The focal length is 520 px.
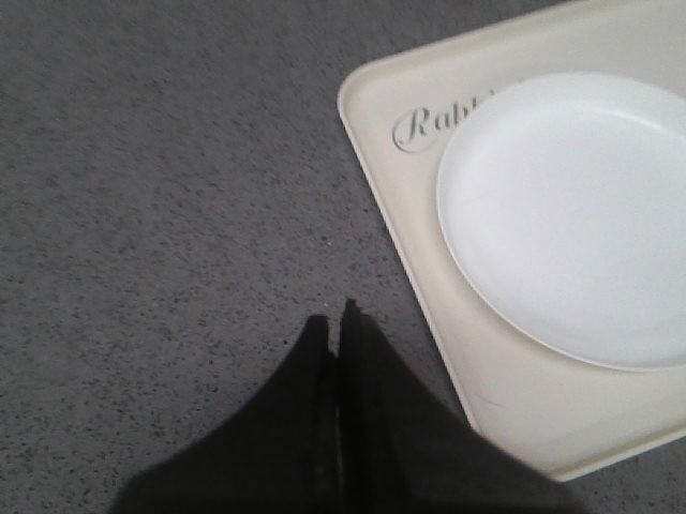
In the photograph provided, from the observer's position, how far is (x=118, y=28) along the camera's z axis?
420 mm

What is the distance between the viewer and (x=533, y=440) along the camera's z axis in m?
0.259

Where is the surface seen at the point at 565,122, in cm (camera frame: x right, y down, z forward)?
(14.5, -7.3, 34.8)

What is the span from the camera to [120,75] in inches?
15.56

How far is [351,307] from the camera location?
12.9 centimetres

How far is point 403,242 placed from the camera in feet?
1.026

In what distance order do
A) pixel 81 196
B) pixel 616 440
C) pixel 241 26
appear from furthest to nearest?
pixel 241 26 > pixel 81 196 > pixel 616 440

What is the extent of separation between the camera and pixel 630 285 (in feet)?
0.961

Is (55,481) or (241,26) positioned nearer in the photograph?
(55,481)

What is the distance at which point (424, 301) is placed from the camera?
29.6cm

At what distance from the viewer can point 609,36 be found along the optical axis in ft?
1.276

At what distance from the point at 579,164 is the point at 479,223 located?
79 mm

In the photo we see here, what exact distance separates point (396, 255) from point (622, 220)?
13.5 cm

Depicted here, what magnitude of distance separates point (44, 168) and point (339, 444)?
33.2 cm

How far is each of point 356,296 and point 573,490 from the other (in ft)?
0.466

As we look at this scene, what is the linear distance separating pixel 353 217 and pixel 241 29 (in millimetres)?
193

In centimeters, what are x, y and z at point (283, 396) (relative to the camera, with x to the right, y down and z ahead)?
(-1.0, 2.6, 8.3)

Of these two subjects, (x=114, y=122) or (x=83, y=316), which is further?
(x=114, y=122)

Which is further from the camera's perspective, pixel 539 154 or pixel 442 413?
pixel 539 154

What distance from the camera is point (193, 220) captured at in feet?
1.085

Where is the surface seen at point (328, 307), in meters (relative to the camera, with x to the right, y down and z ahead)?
(-0.009, 0.043, 0.299)

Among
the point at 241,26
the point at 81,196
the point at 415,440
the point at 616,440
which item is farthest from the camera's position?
the point at 241,26

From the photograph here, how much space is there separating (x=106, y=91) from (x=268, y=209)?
0.163 meters
